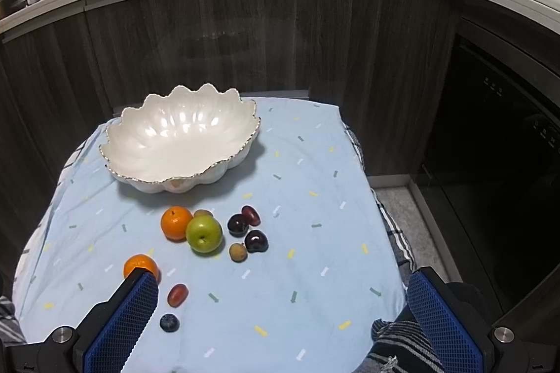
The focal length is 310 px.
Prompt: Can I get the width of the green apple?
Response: To fit around the green apple, the fingers should spread 46mm.

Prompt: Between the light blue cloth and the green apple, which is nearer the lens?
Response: For the green apple versus the light blue cloth, closer to the camera is the light blue cloth.

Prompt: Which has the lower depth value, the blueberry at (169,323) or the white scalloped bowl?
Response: Of the blueberry at (169,323) and the white scalloped bowl, nearest the camera position is the blueberry.

